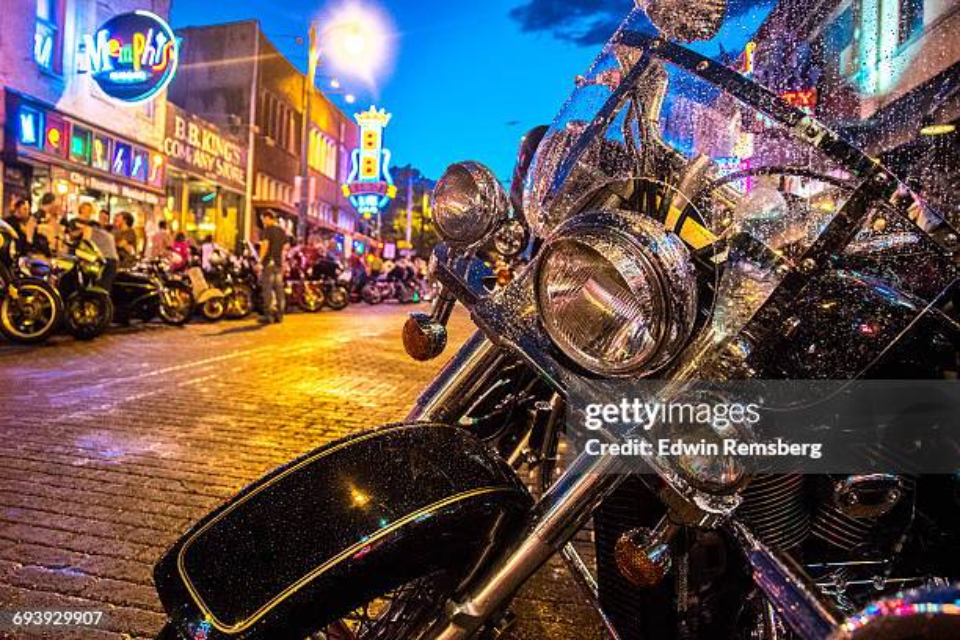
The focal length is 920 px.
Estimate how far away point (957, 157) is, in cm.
102.3
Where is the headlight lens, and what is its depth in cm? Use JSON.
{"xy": [617, 294], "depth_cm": 99.2}
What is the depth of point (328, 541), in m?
0.996
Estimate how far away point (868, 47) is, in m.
1.033
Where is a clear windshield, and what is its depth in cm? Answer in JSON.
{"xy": [722, 181], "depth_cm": 103.2}
